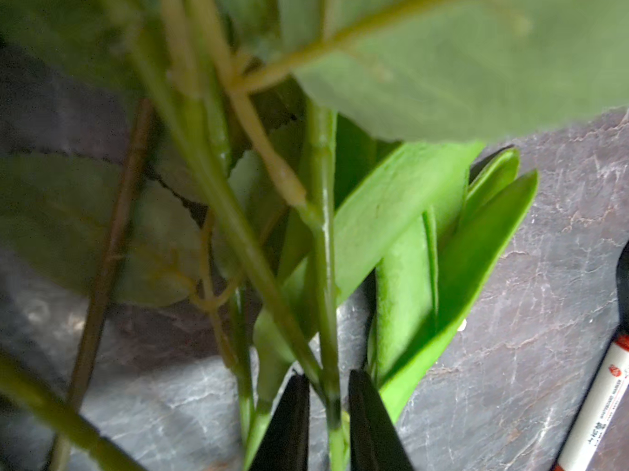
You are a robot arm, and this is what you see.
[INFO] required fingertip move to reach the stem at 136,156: 4.6 cm left, 6.5 cm up, 1.0 cm forward
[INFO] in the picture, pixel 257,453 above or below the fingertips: below
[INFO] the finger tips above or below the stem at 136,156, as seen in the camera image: below
